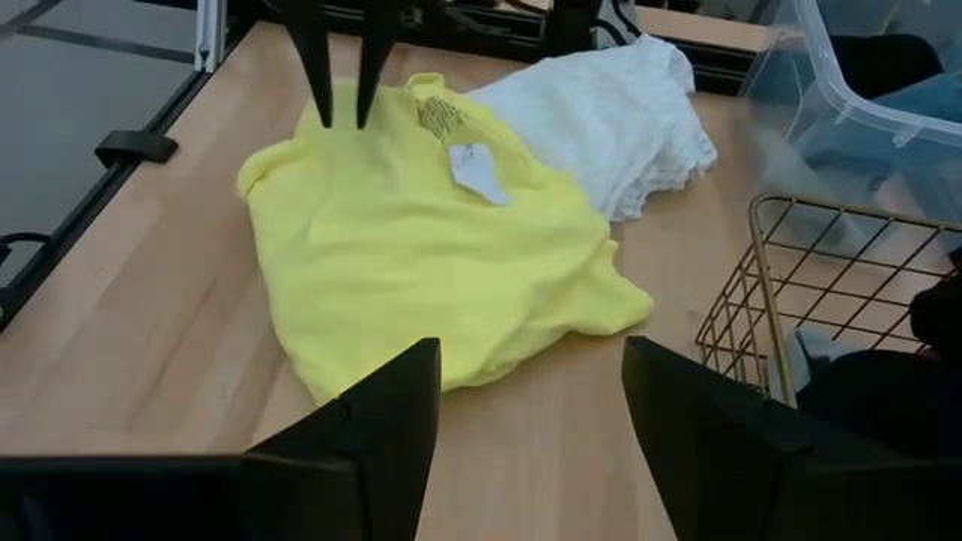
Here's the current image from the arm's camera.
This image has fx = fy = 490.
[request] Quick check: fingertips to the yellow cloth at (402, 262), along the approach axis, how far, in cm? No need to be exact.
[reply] 18 cm.
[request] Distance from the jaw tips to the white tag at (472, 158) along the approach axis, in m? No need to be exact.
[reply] 0.24 m.
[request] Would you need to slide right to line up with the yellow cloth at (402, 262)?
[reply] No.
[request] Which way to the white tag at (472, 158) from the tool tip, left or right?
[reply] Left.
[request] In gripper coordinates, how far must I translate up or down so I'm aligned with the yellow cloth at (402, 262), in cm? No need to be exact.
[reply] 4 cm down.
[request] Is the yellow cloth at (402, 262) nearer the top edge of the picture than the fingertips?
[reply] Yes.
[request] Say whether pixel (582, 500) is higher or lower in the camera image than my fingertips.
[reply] Lower.
